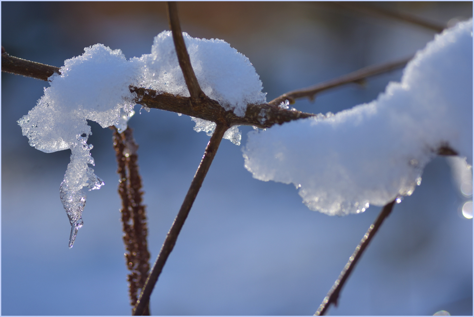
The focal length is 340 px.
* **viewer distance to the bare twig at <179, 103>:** 0.095 m
